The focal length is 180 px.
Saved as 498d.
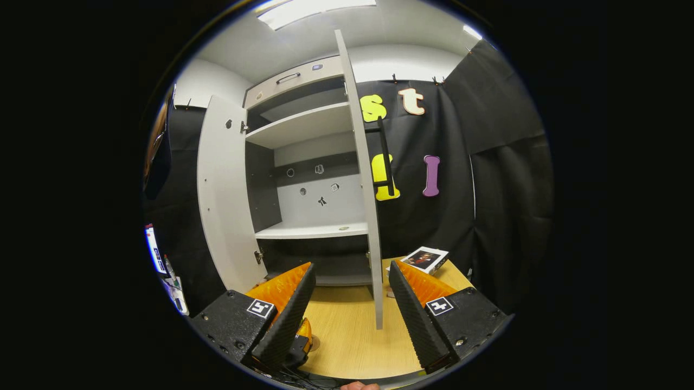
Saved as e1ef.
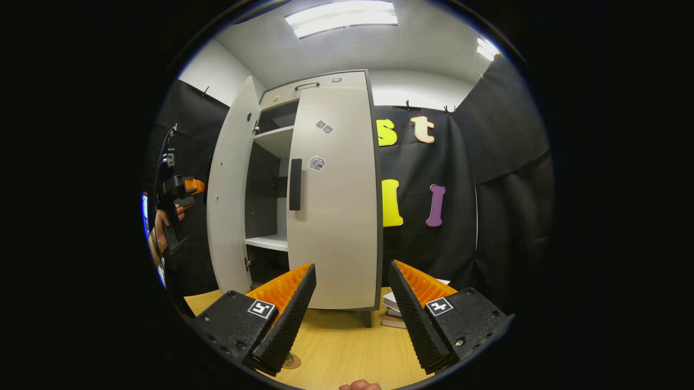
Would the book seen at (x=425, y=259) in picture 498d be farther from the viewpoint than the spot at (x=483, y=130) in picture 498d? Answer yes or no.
no
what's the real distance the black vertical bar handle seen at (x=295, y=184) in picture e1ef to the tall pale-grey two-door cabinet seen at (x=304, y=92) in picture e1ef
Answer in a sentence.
Going straight from the black vertical bar handle seen at (x=295, y=184) in picture e1ef to the tall pale-grey two-door cabinet seen at (x=304, y=92) in picture e1ef covers 393 millimeters.
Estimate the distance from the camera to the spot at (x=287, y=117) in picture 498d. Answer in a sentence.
Along the camera's viewing axis, the spot at (x=287, y=117) in picture 498d is 484 millimeters out.
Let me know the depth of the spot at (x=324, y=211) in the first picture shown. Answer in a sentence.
The camera is separated from the spot at (x=324, y=211) in the first picture shown by 748 millimeters.
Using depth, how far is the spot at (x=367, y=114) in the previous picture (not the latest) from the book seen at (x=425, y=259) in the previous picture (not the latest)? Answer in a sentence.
The direct distance between the spot at (x=367, y=114) in the previous picture (not the latest) and the book seen at (x=425, y=259) in the previous picture (not the latest) works out to 947 millimeters.
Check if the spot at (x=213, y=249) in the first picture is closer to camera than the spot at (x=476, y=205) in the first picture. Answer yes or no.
yes
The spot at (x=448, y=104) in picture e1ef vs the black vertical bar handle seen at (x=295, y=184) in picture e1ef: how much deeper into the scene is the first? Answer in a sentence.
The extra depth of the spot at (x=448, y=104) in picture e1ef over the black vertical bar handle seen at (x=295, y=184) in picture e1ef is 861 millimeters.
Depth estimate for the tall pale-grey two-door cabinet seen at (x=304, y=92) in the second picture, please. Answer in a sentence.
The tall pale-grey two-door cabinet seen at (x=304, y=92) in the second picture sits 484 millimeters from the camera.
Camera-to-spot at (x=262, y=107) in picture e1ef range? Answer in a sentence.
The z-distance from the camera to the spot at (x=262, y=107) in picture e1ef is 572 millimeters.
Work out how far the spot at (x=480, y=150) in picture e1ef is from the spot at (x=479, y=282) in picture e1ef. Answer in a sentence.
Measured in 3D, the distance from the spot at (x=480, y=150) in picture e1ef to the spot at (x=479, y=282) in picture e1ef is 1161 millimeters.
